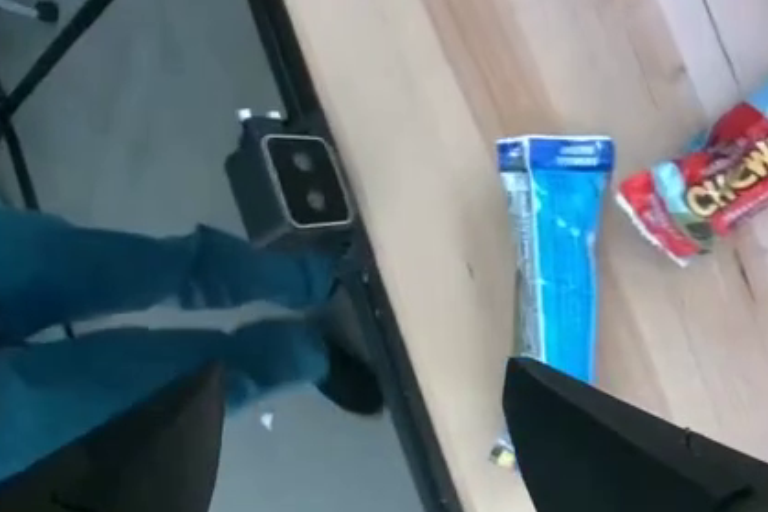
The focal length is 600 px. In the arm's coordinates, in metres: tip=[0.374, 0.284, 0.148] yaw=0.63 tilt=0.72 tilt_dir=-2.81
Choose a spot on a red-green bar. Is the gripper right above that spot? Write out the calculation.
Red-green bar: pixel (737, 155)
Going straight down, the gripper lands at: (593, 293)
Offset right in the picture ≈ 0.039 m
Offset up in the picture ≈ 0.047 m
Picture right, in the arm's axes = (cos(yaw), sin(yaw)) = (cos(0.63), sin(0.63)) = (0.808, 0.589)
Picture up, in the arm's axes = (-sin(yaw), cos(yaw)) = (-0.589, 0.808)
Move = offset right · picture right + offset up · picture up = 0.039 · (0.808, 0.589) + 0.047 · (-0.589, 0.808) = (0.004, 0.061) m
Target = tip + move = (0.374, 0.284) + (0.004, 0.061) = (0.378, 0.345) m
Distance to move = √(0.004² + 0.061²) = 0.061 m
Lined up (within 0.02 m)? 0.061 ≥ 0.02, so no
